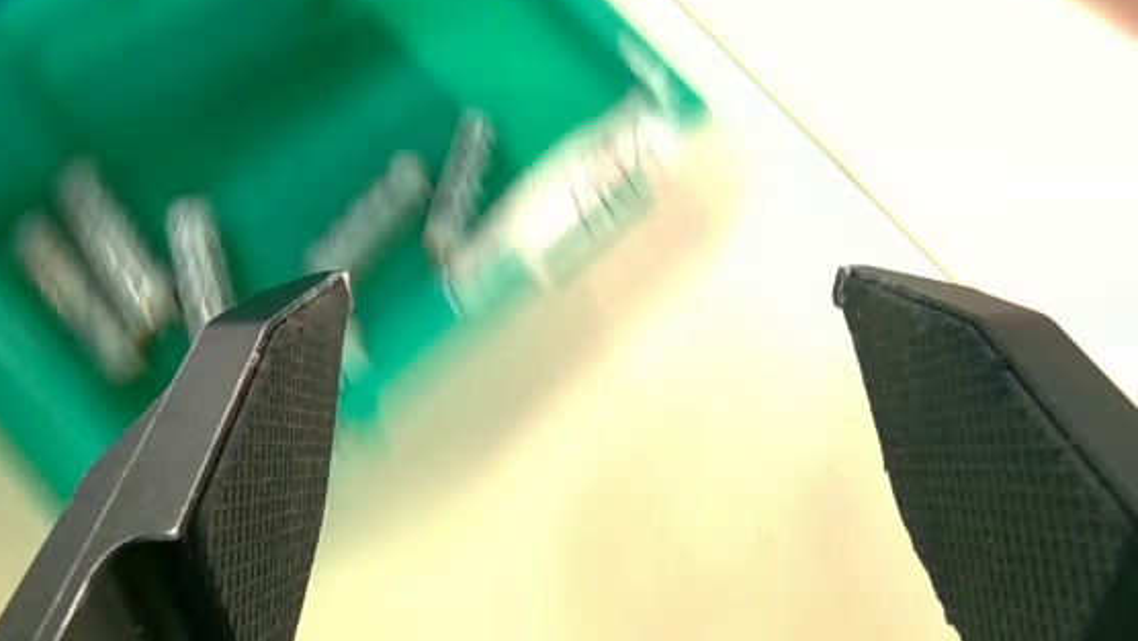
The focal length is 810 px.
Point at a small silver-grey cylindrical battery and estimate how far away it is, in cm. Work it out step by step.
Pixel: (44, 248)
Edge pixels: (22, 220), (132, 378)
Span in the image = √((132 - 22)² + (378 - 220)²) = 193 px
True span ≈ 5.4 cm
Depth = focal length × true span / span in the image = 810 × 5.4 / 193 = 22.7 cm
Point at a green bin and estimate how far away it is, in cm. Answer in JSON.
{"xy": [340, 31], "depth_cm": 26.7}
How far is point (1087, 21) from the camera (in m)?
0.358
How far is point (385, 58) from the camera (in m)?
0.267
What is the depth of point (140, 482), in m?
0.060
